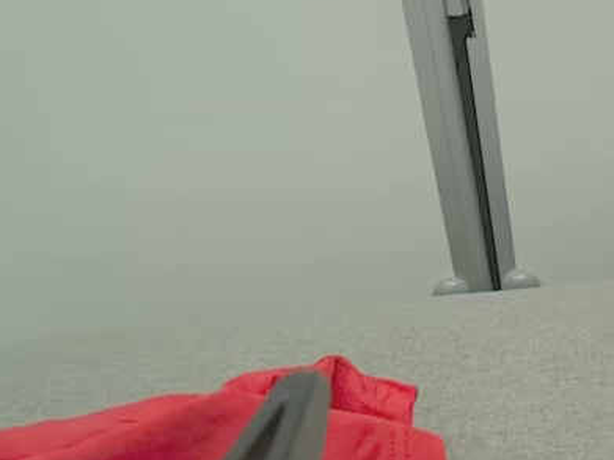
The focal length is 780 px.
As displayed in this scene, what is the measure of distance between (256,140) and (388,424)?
1.830 ft

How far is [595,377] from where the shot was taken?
13.55 inches

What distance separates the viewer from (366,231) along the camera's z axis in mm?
788

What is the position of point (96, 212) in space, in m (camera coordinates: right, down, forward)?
(-0.211, -0.014, 0.875)

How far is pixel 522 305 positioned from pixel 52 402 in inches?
10.94

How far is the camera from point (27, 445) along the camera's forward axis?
30.2 centimetres

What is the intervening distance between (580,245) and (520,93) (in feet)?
0.518

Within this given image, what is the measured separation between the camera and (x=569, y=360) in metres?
0.366

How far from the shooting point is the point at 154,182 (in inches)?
33.06

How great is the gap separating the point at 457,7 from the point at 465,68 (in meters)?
0.054

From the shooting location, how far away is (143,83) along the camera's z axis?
0.804m

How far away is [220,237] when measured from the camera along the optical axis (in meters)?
0.840

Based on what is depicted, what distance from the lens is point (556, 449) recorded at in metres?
0.298

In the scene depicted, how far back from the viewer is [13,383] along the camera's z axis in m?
0.518

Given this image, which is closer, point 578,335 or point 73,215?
point 578,335

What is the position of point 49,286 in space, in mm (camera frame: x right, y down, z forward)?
(-278, 66, 934)

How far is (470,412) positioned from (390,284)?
1.502 feet

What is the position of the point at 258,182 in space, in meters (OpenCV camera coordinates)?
(-0.044, -0.045, 0.804)

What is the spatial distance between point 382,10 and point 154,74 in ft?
0.742
